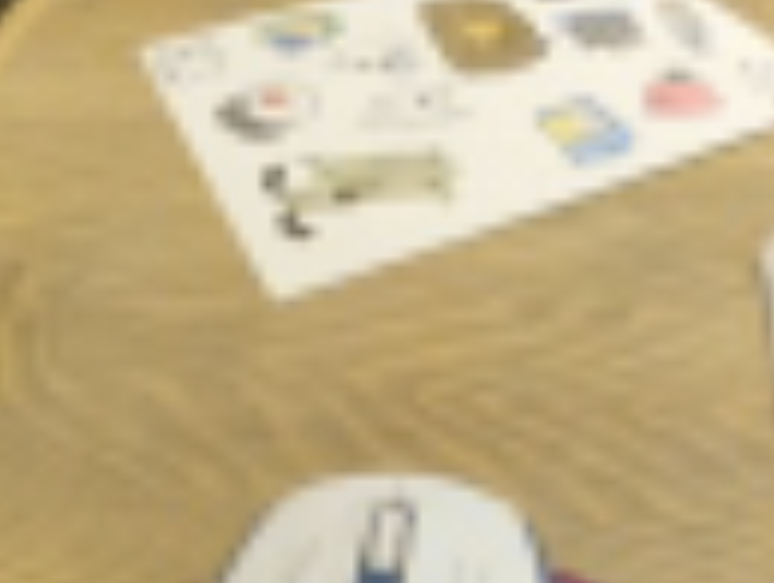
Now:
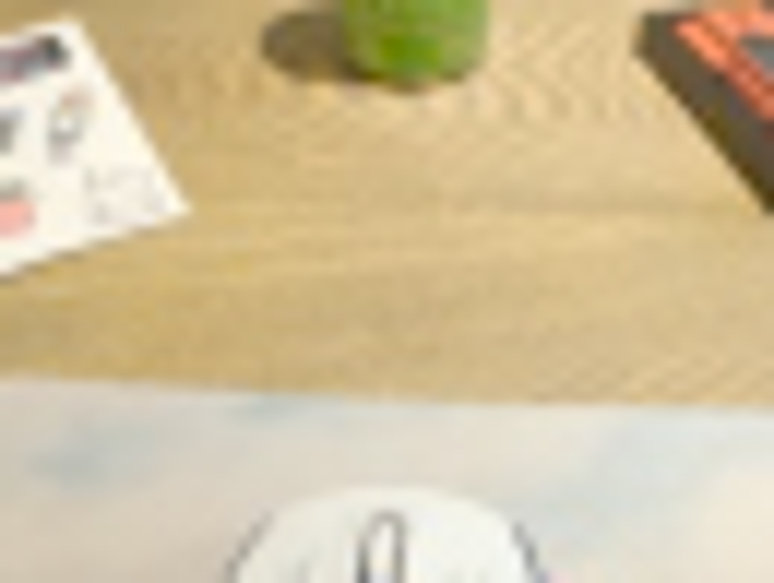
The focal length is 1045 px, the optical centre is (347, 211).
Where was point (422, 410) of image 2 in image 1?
out of view
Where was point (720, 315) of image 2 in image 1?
out of view
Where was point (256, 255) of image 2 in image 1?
out of view
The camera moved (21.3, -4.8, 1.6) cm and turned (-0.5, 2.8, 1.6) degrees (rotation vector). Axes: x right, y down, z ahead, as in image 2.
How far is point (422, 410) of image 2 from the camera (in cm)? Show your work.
Same point in image 1: out of view, so can't triangulate
Depth by eye ≈ 26.8 cm
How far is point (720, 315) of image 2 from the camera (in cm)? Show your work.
Same point in image 1: out of view, so can't triangulate
Depth by eye ≈ 29.1 cm
